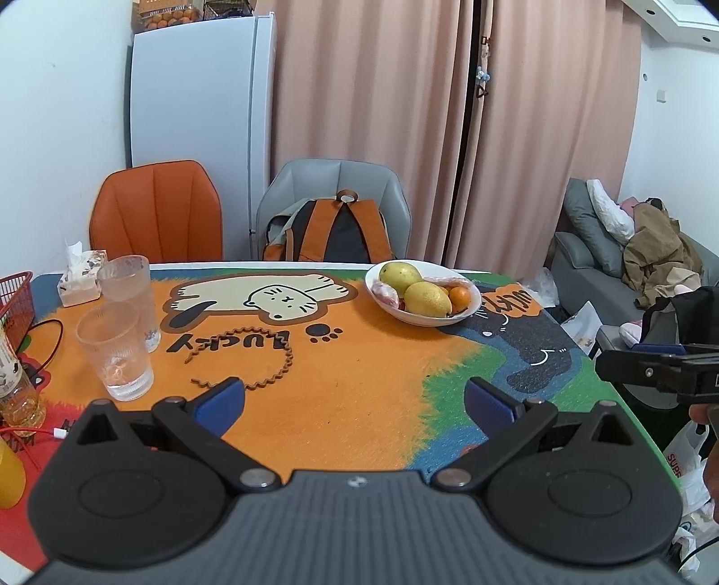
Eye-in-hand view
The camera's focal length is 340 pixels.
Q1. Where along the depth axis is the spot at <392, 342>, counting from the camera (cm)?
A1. 48.7 centimeters.

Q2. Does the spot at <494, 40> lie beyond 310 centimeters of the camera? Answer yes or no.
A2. No.

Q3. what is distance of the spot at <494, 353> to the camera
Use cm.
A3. 48.3 centimeters.

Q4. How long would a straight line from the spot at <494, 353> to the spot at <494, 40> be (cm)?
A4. 174.3 centimeters.

